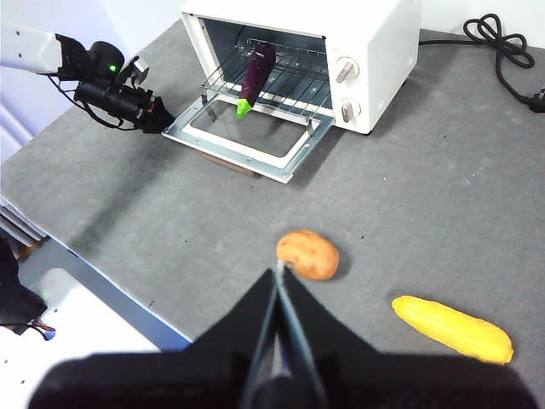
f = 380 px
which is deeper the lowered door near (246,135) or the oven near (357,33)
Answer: the lowered door
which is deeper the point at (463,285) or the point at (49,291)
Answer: the point at (49,291)
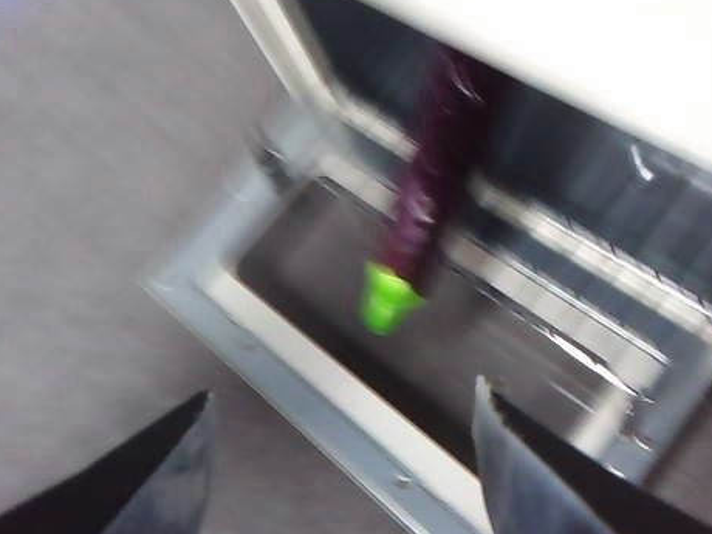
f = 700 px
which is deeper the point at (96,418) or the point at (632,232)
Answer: the point at (96,418)
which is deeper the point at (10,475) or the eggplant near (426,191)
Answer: the point at (10,475)
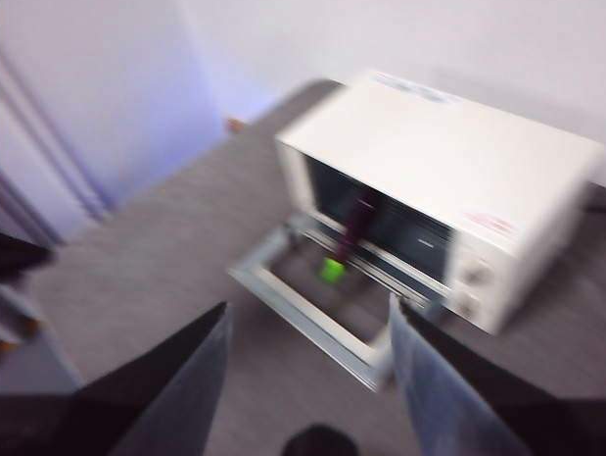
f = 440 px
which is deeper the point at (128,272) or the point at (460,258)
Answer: the point at (128,272)
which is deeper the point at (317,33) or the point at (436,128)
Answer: the point at (317,33)
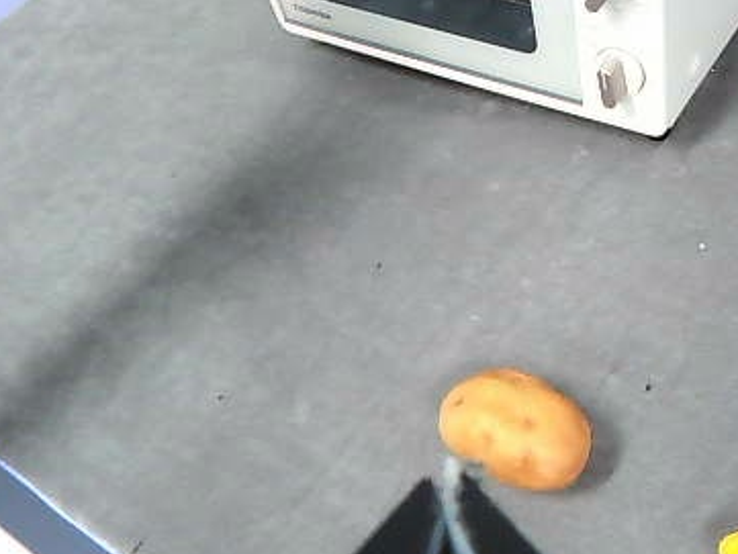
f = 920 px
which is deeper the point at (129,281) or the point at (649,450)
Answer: the point at (129,281)
